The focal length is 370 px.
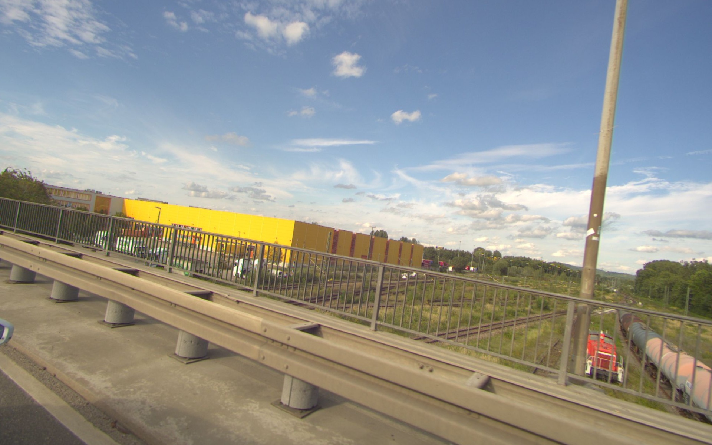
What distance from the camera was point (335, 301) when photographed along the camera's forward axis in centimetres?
5930

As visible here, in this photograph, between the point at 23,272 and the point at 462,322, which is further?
the point at 462,322

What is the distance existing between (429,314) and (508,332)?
36.9 ft

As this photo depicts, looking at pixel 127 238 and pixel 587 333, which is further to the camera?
pixel 127 238

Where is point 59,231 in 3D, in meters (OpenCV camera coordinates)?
(-8.37, -0.01, 10.28)

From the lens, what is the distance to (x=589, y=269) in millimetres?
4369

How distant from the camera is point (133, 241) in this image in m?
8.71

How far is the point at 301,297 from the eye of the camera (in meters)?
59.2

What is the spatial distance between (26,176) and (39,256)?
214ft

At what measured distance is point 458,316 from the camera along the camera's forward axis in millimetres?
61114

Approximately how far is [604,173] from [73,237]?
12203mm

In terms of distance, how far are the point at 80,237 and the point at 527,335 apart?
187 ft

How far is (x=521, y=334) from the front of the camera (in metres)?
55.7

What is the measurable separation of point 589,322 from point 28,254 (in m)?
7.09

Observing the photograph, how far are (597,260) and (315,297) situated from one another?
58.5 m

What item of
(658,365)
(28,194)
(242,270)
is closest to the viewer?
(242,270)

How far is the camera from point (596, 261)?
434cm

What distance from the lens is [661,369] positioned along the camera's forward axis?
37073 mm

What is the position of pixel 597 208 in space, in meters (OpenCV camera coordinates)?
(2.87, -0.27, 4.39)

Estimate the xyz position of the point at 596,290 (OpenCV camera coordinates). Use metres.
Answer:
(2.85, 0.67, 4.38)

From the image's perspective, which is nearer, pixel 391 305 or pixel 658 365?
pixel 658 365

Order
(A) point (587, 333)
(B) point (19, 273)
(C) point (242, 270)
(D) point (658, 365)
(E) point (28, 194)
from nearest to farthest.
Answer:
(A) point (587, 333), (B) point (19, 273), (C) point (242, 270), (D) point (658, 365), (E) point (28, 194)

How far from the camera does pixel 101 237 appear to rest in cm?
944
